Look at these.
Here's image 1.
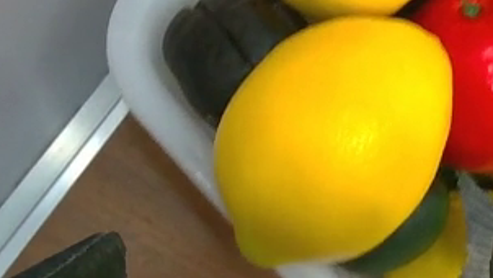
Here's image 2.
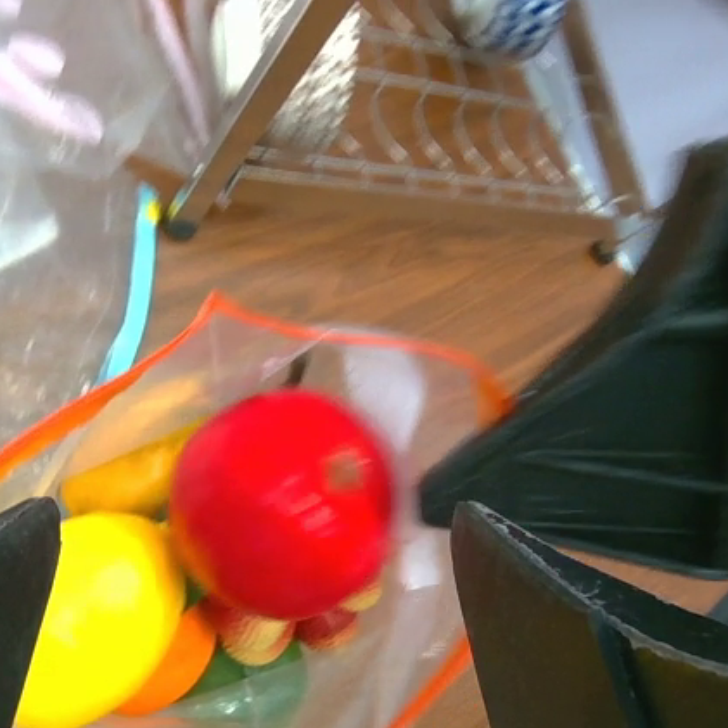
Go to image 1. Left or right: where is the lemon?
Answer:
right
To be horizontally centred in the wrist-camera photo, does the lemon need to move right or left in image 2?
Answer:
right
